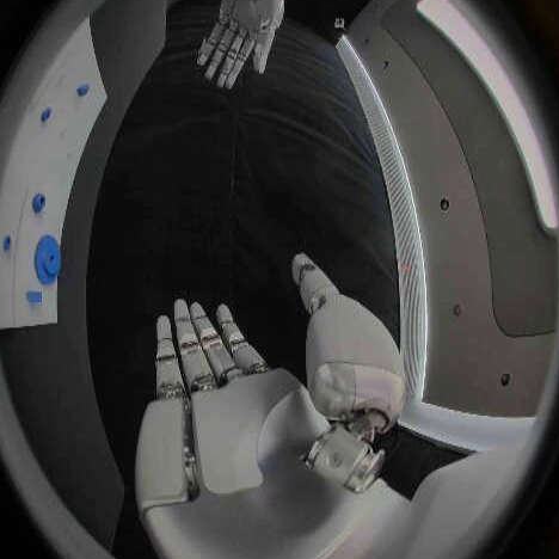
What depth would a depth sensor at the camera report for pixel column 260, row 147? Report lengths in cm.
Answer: 70.8
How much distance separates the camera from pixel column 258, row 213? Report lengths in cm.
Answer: 67.7
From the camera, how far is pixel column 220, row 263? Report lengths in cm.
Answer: 59.7
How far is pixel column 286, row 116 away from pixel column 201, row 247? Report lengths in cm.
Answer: 80.2
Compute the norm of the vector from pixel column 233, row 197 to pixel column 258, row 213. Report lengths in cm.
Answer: 12.1
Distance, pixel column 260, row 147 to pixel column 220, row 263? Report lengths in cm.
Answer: 51.3
